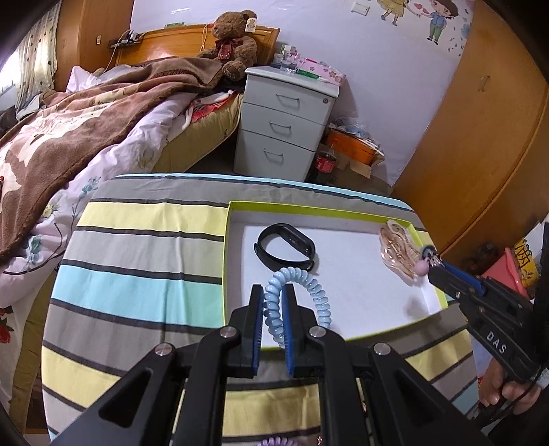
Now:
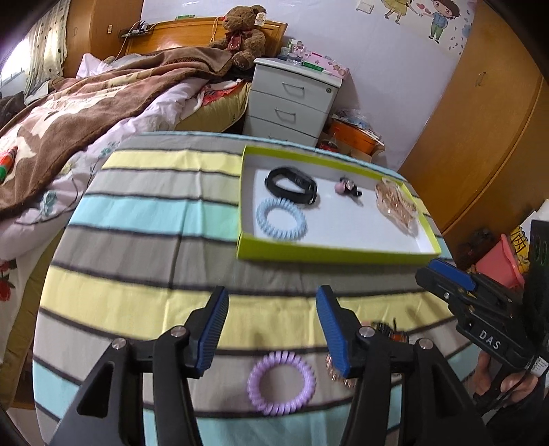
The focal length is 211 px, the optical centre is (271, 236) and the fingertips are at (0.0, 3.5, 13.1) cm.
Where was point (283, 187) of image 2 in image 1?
[276, 256]
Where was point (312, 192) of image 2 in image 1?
[310, 258]
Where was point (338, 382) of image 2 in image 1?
out of view
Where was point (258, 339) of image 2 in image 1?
[252, 428]
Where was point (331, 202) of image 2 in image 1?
[331, 262]
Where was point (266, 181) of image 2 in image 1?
[255, 247]
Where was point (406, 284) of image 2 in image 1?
[413, 345]
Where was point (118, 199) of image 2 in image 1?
[96, 271]
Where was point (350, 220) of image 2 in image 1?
[352, 283]
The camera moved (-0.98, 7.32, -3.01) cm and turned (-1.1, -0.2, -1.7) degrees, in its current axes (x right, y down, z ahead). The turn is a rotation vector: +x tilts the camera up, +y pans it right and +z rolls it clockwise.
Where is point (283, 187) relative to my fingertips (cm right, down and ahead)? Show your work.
Same point in image 1: (276, 256)
Lens distortion: small
Without the rotation = (276, 256) rotated by (1.1, 0.2, 1.7) degrees = (276, 252)
Disparity in y = 252 - 187 = 65 px
Pixels from centre = 252 - 236 = 16 px
Depth = (focal length × move down - pixels from centre × move ahead) / disparity = (211 × 7.32 - 16 × (-3.01)) / 65 = (1544.52 - (-48.16)) / 65 = 1592.68 / 65 = 24.5 cm
Right of the camera = (x - centre x) × depth / focal length = (283 - 271) × 24.5 / 211 = 1.4 cm
Down from the camera = (y - centre y) × depth / focal length = (187 - 236) × 24.5 / 211 = -5.7 cm
From the fingertips = (right, down, depth) - fingertips = (1.4, -5.7, 24.5) - (0.0, 3.5, 13.1) = (1.4, -9.2, 11.4) cm
Between the fingers? no
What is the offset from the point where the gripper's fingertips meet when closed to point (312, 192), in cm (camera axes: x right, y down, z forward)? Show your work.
Same point in image 1: (310, 258)
Lens distortion: small
Without the rotation = (310, 258) rotated by (1.1, 0.2, 1.7) degrees = (310, 255)
Disparity in y = 255 - 192 = 63 px
Pixels from centre = 255 - 236 = 19 px
Depth = (focal length × move down - pixels from centre × move ahead) / disparity = (211 × 7.32 - 19 × (-3.01)) / 63 = (1544.52 - (-57.19)) / 63 = 1601.71 / 63 = 25.4 cm
Right of the camera ≈ 5.1 cm
Down from the camera ≈ -5.3 cm
From the fingertips = (right, down, depth) - fingertips = (5.1, -5.3, 25.4) - (0.0, 3.5, 13.1) = (5.1, -8.8, 12.3) cm
Between the fingers? no
